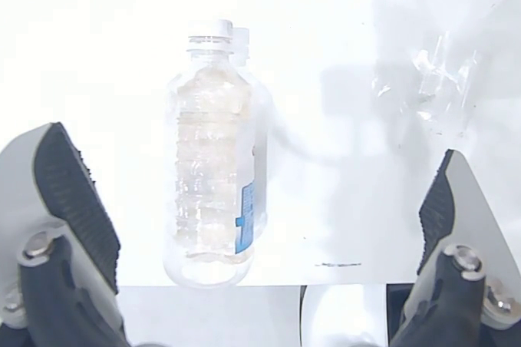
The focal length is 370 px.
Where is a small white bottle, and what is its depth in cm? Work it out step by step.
Pixel: (210, 102)
Edges: (208, 286), (213, 22)
Size in pixels = √((213 - 208)² + (286 - 22)²) = 264 px
Actual size ≈ 16.5 cm
Distance from the camera = focal length · actual size / size in pixels = 370 · 16.5 / 264 = 23.1 cm
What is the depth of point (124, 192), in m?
0.308
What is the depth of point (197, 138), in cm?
21.6
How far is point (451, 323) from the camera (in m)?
0.071
